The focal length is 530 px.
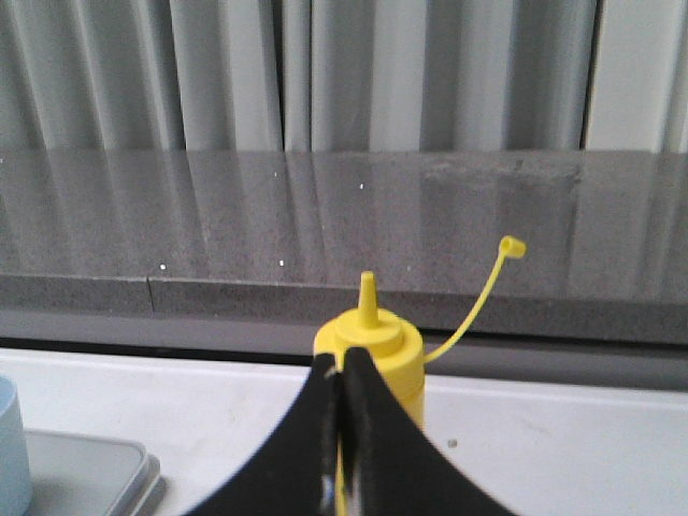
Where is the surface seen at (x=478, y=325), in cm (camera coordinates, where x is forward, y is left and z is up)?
(49.8, -13.0, -7.5)

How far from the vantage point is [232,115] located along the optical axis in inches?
44.43

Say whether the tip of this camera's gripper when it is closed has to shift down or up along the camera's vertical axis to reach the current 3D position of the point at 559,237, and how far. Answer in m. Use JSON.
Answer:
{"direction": "up", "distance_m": 0.042}

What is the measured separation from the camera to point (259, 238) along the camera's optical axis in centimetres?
64.6

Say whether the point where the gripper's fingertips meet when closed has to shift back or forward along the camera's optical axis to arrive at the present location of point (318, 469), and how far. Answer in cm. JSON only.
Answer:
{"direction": "back", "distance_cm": 4.6}

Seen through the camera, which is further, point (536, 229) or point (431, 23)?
point (431, 23)

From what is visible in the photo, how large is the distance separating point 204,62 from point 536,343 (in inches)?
34.63

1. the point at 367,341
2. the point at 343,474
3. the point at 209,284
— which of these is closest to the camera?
the point at 343,474

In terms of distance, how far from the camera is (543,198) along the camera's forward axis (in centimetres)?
75.2

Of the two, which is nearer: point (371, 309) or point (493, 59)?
point (371, 309)

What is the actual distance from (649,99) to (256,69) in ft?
2.417

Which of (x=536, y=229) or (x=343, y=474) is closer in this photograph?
(x=343, y=474)

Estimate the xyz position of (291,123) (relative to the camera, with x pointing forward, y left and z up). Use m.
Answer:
(1.089, 0.100, 0.252)

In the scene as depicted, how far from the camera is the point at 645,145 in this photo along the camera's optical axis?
3.255 feet

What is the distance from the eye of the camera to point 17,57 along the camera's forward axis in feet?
3.809

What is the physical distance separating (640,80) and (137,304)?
0.921m

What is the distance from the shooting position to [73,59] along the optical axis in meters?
1.153

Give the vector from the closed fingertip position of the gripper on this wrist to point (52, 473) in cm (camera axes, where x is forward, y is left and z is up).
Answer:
(27.0, 21.2, -13.3)

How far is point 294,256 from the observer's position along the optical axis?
58.8 cm

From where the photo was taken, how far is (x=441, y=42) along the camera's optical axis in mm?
1015

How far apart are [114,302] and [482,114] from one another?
78.6 centimetres

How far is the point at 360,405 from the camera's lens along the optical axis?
0.289 feet

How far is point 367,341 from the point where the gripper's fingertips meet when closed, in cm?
16.3

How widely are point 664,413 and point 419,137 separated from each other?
27.84 inches

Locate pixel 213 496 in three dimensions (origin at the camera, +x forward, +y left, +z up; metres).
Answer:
(0.065, 0.015, -0.030)

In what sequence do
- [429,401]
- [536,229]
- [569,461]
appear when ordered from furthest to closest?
[536,229] → [429,401] → [569,461]

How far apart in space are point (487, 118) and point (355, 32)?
0.310 metres
